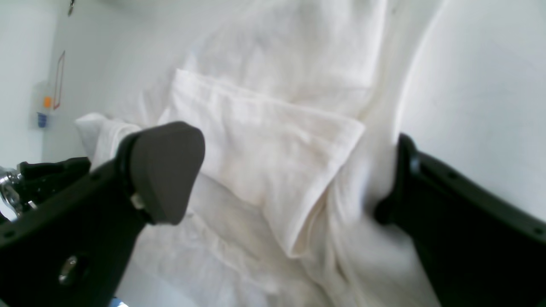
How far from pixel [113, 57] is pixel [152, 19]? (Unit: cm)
11.9cm

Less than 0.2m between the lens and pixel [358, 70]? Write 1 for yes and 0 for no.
1

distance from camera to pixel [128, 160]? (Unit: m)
0.066m

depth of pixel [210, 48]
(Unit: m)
0.188m

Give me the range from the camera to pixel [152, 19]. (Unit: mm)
260mm

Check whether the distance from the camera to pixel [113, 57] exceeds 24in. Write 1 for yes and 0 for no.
0

